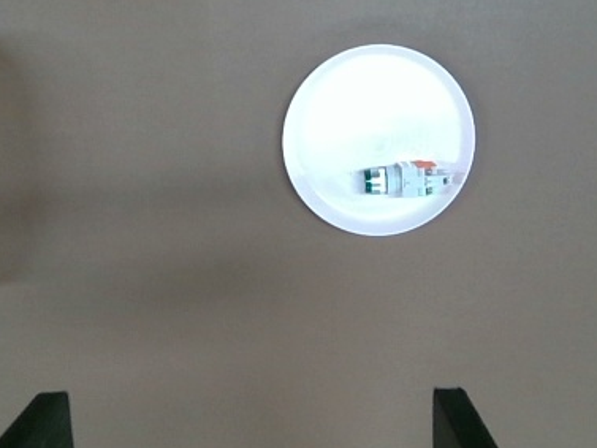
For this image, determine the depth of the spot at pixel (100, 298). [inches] approx. 25.3 inches
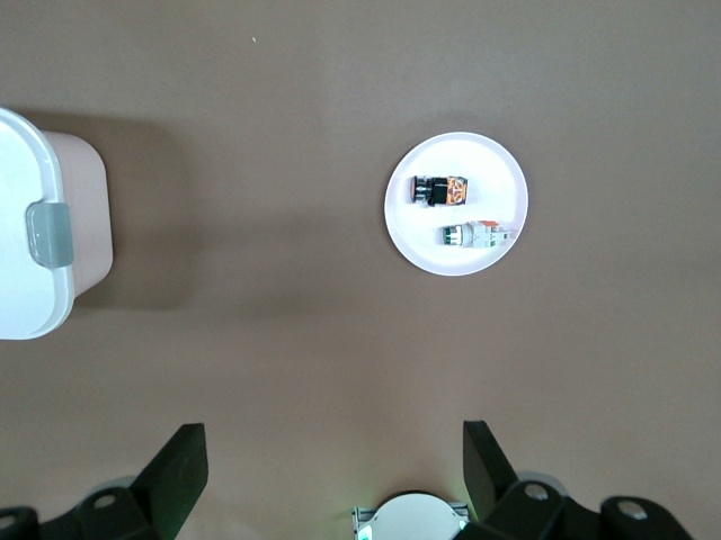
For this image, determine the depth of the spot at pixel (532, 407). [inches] approx. 25.8 inches
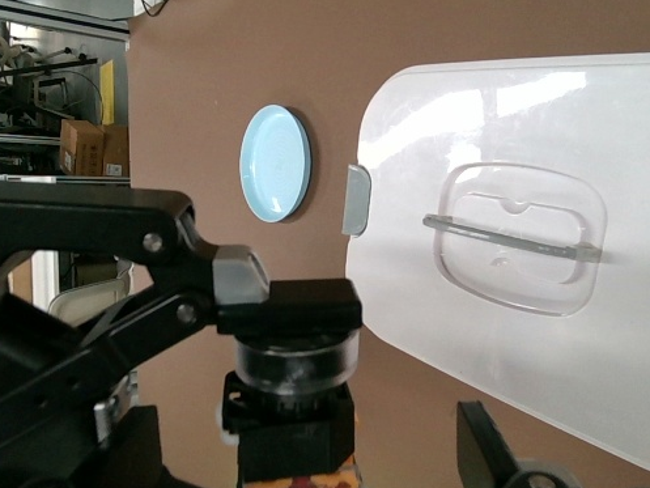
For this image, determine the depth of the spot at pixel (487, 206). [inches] approx. 14.0 inches
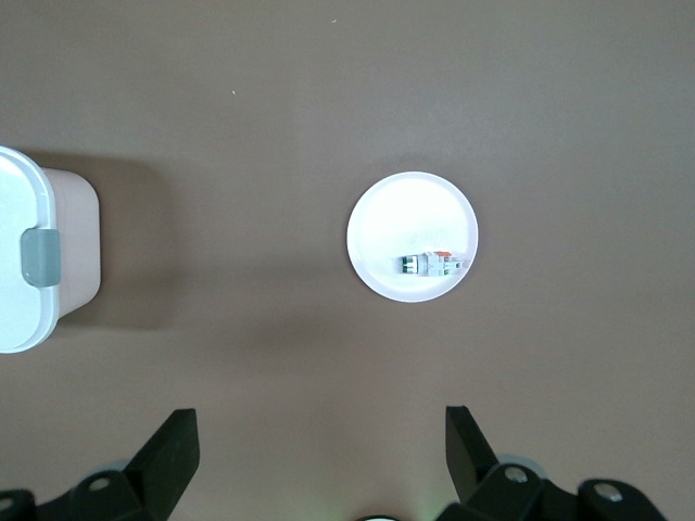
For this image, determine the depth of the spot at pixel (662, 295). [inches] approx. 24.2 inches
